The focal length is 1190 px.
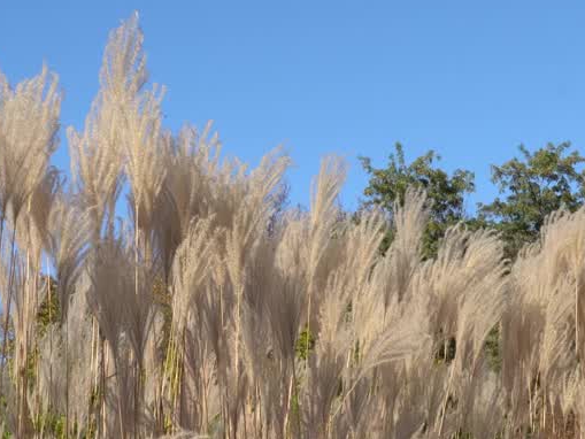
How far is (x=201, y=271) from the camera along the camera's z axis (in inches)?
121

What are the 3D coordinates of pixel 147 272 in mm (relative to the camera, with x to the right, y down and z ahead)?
(-370, 136, 3022)

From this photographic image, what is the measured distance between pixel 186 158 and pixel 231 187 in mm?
176

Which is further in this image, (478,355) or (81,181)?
(478,355)

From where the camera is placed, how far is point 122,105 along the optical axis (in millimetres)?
3080

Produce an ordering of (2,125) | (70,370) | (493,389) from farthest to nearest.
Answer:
(493,389) → (70,370) → (2,125)

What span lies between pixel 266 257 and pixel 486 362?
2017mm

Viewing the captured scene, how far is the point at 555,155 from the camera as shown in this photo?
27165 millimetres

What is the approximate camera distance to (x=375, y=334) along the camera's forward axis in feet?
12.2

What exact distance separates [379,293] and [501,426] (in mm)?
1365

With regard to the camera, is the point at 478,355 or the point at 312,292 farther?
the point at 478,355

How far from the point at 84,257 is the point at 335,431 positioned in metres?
1.04

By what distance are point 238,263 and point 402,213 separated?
63.0 inches

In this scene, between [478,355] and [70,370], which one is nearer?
[70,370]

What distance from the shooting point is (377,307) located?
3.80 meters

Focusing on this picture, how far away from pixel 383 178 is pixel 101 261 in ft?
78.9

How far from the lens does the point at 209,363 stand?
11.9 ft

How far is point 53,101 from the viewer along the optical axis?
294 centimetres

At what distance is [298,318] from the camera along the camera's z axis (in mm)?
3304

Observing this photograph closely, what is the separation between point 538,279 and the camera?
16.1 ft

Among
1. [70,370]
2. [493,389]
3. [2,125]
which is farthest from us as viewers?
[493,389]

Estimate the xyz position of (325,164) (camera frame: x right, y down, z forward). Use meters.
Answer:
(0.11, -0.18, 4.04)

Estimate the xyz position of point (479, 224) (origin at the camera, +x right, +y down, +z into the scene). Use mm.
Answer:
(3979, 127, 25952)
